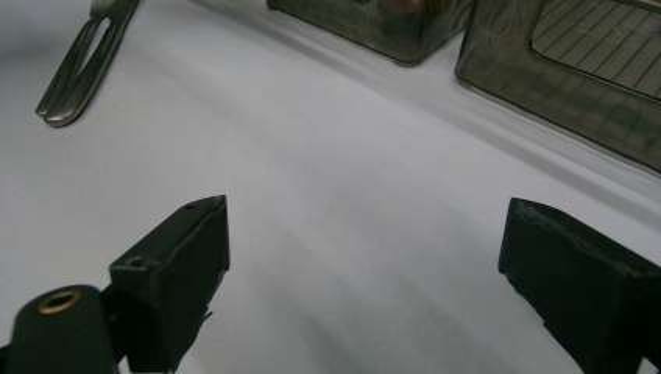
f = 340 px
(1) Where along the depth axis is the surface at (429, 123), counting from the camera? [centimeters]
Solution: Approximately 18.2 centimeters
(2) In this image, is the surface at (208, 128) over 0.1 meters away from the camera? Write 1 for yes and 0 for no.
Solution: 1
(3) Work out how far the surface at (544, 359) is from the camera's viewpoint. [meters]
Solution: Approximately 0.111 meters
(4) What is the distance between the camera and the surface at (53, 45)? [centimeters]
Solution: Approximately 26.6 centimeters
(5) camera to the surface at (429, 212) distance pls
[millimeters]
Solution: Approximately 148 millimeters
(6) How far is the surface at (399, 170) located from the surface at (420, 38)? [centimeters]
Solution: Approximately 9.1 centimeters
